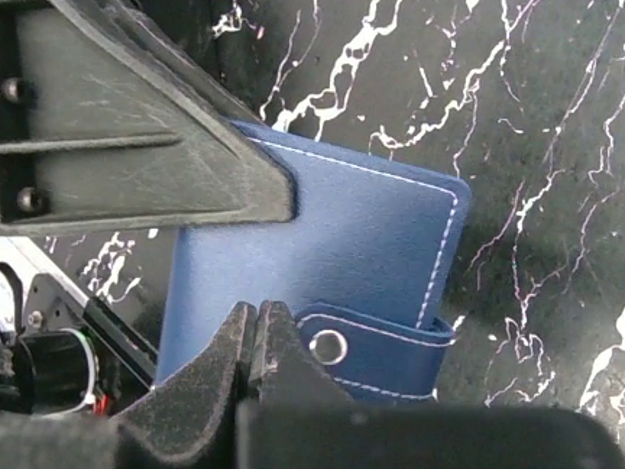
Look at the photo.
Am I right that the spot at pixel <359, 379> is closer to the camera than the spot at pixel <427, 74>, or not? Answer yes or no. Yes
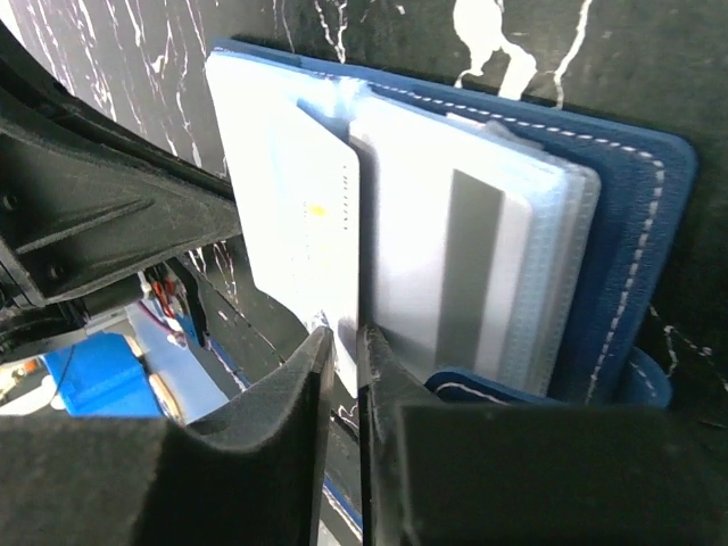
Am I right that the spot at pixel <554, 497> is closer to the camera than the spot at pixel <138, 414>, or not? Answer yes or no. Yes
